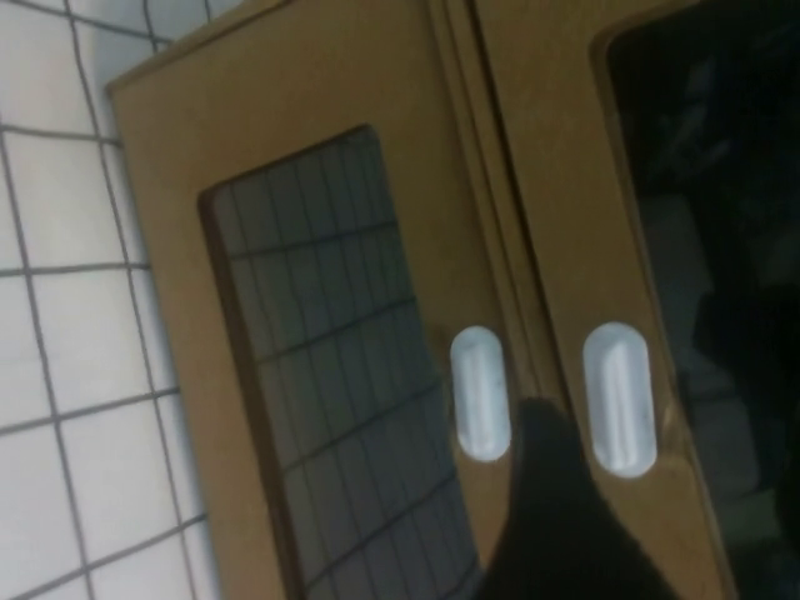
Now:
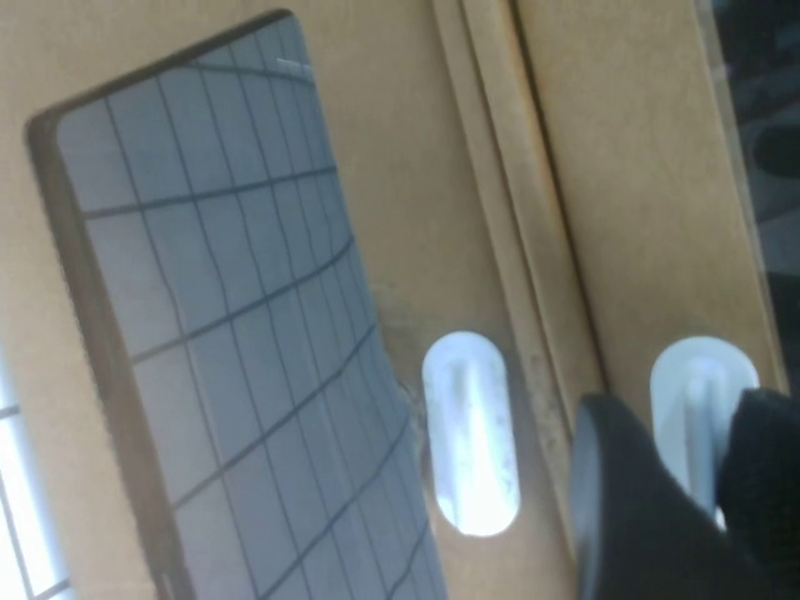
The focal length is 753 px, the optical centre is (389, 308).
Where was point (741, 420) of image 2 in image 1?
on the gripper
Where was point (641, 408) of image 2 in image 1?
[584, 371]
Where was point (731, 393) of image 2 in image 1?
[634, 359]
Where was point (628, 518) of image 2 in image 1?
on the gripper
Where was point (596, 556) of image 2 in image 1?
on the gripper
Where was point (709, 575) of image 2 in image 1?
on the gripper
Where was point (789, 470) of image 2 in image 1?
on the gripper
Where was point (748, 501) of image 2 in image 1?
on the gripper
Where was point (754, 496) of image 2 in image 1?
on the gripper
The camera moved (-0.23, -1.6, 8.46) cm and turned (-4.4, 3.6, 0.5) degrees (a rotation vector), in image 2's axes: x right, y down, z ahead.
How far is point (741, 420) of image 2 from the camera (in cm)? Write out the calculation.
Same point in image 1: it moves with the camera, so can't triangulate
Depth by eye ~ 11.3 cm
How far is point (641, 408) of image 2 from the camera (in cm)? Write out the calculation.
Same point in image 1: (584, 371)
Lens distortion: small
Corrected for the turn = (584, 371) rotated by (4.4, -3.6, -0.5) degrees = (534, 311)
Disparity in x = 534 - 641 = -107 px
Pixels from centre = 534 - 389 = 145 px
Depth = (focal length * move right - pixels from centre * move ahead) / disparity = (753 * (-0.23) - 145 * 8.46) / (-107) = (-173.19 - 1226.7) / (-107) = -1399.89 / (-107) = 13.1 cm
